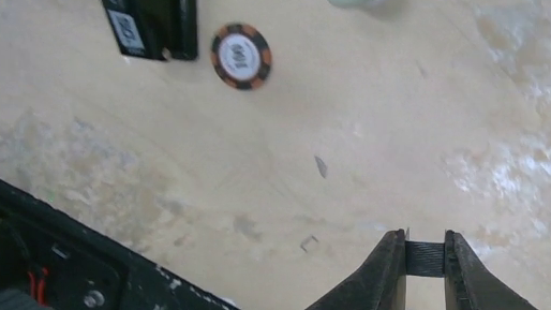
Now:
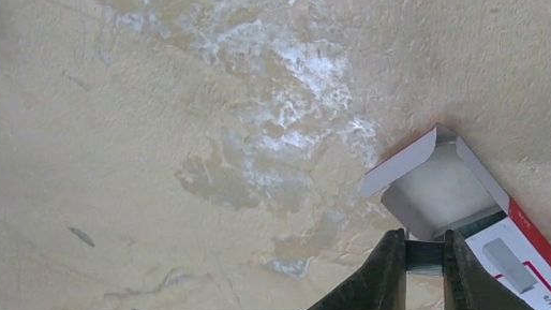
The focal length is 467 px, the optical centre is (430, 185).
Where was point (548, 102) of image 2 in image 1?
out of view
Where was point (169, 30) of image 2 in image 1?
[516, 70]
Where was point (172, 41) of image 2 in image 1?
[512, 76]
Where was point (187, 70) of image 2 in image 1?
[508, 96]
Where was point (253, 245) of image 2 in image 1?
[461, 223]
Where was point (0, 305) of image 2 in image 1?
[186, 190]
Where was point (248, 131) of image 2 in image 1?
[520, 149]
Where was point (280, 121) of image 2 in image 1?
[547, 152]
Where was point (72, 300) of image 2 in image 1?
[261, 210]
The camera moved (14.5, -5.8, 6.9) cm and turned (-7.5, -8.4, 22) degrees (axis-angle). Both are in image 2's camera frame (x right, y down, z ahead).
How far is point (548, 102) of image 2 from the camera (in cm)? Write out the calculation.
In image 1: out of view, so can't triangulate
Depth ≈ 16.1 cm
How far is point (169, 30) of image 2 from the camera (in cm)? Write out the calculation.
In image 1: (516, 70)
Lens distortion: small
Without the rotation = (516, 70) rotated by (7.5, 8.4, -22) degrees = (527, -41)
Disparity in x = 527 − 169 = 358 px
Pixels from centre = 527 − 430 = 97 px
Depth = (focal length × move right − pixels from centre × move ahead) ÷ disparity = (467 × 14.5 − 97 × 6.9) ÷ 358 = (6771.5 − 669.3) ÷ 358 = 6102.2 ÷ 358 = 17.0 cm
